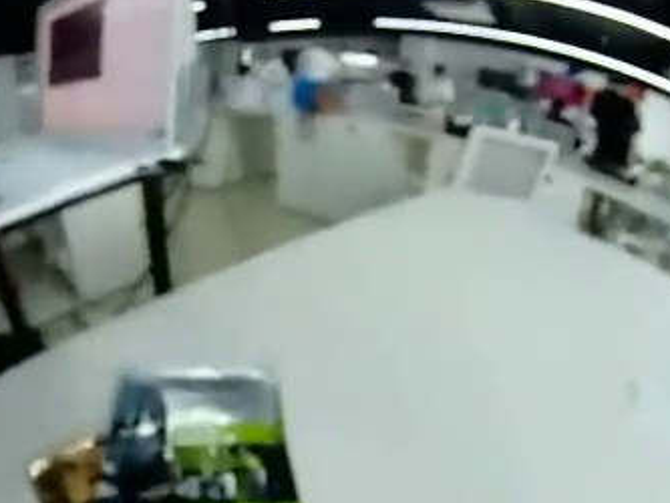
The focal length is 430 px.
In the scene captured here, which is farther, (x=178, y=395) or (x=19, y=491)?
(x=178, y=395)

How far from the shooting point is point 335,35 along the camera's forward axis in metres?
4.068

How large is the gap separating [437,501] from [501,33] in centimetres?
461.9

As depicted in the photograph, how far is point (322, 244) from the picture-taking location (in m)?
0.575

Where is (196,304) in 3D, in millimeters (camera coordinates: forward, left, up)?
(398, 134, -50)

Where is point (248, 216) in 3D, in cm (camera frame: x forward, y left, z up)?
(280.1, 56.1, 24.0)

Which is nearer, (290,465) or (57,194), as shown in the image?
(290,465)

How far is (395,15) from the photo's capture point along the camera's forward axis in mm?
3880

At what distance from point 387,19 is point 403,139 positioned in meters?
2.257

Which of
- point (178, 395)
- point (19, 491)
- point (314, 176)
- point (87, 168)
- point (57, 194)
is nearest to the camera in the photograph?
point (19, 491)

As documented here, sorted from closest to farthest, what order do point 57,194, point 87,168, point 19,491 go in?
point 19,491, point 57,194, point 87,168

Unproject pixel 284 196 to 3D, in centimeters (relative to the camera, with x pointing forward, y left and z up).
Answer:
(291.5, 33.1, 38.2)

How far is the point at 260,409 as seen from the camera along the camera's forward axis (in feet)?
0.883

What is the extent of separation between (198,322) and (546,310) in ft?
1.291

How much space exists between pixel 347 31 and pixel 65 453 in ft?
14.922

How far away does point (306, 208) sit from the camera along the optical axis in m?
2.871

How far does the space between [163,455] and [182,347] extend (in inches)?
4.82

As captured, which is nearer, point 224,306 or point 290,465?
point 290,465

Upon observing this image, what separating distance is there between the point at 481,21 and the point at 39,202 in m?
4.519

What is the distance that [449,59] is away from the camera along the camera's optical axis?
4000 millimetres

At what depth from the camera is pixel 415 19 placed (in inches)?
151.56

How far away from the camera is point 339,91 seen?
9.141 feet

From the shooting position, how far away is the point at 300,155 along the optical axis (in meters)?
2.767
